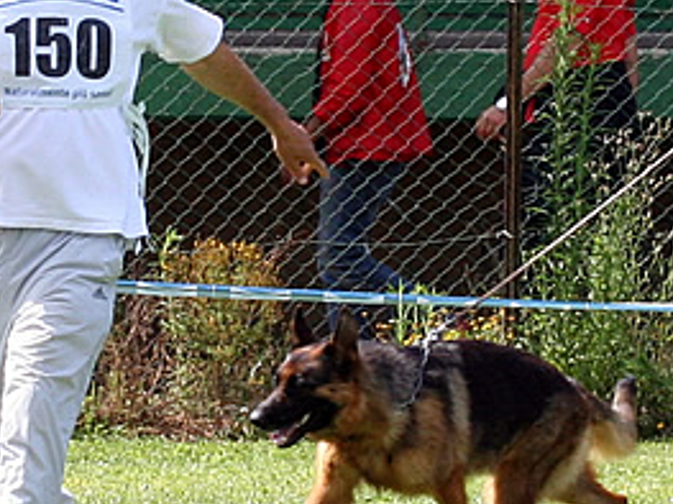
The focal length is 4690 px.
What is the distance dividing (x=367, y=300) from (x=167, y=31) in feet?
25.4

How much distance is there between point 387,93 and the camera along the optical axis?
22187mm

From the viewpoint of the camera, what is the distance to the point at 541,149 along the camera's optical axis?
73.6 feet

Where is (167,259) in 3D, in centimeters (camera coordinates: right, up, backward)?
(-81, -4, -2258)

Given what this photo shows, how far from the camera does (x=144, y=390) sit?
2174 centimetres

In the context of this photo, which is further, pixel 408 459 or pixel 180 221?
pixel 180 221

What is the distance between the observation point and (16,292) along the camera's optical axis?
456 inches

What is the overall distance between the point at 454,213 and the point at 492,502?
11529 mm

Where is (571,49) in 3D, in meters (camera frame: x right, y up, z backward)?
(1.10, 0.94, -21.88)

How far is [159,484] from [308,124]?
4939 mm

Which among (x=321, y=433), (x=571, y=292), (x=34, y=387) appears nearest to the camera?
(x=34, y=387)

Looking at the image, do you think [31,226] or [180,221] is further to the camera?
[180,221]

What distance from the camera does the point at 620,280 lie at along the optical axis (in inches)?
839

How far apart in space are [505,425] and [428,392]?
388 millimetres

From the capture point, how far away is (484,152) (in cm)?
2623

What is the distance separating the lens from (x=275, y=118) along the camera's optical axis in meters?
12.8

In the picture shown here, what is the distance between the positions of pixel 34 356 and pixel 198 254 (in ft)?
35.7

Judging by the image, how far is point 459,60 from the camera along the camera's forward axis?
79.9 ft

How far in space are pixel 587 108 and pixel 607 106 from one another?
0.51 meters

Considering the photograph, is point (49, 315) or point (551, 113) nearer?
point (49, 315)

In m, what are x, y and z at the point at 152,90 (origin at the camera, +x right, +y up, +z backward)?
(-0.97, 0.85, -24.73)

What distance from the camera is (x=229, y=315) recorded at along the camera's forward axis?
2169 centimetres

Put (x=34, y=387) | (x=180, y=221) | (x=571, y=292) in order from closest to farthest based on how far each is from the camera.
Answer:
(x=34, y=387) → (x=571, y=292) → (x=180, y=221)
